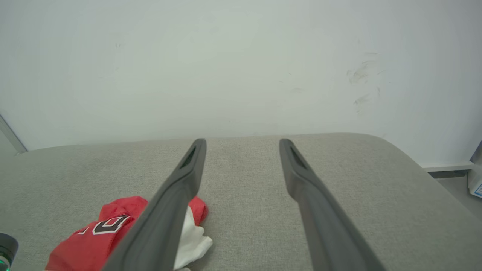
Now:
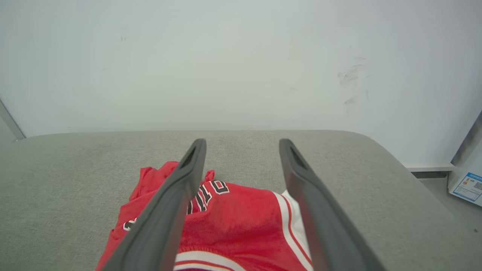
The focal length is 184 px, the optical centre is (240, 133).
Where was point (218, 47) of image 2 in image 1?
[218, 49]
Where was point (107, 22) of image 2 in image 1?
[101, 29]
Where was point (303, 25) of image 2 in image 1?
[307, 22]
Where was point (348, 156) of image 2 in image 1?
[365, 164]
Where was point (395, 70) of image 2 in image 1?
[408, 65]
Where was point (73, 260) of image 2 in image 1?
out of view
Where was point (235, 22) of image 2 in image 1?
[234, 22]
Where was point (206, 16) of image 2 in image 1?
[203, 17]
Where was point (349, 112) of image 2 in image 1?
[360, 112]
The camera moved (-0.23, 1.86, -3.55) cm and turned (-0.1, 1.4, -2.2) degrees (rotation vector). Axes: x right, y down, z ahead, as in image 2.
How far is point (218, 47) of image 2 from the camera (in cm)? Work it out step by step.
Same point in image 1: (218, 49)
Lens distortion: small
Without the rotation = (218, 49) rotated by (0.1, -1.4, 2.2) degrees = (217, 47)
Shift in x = 217 - 218 = -1 px, too small to triangulate
Depth: about 58.1 cm
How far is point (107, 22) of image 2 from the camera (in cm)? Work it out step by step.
Same point in image 1: (101, 29)
Lens distortion: too large to triangulate
Depth: about 56.0 cm
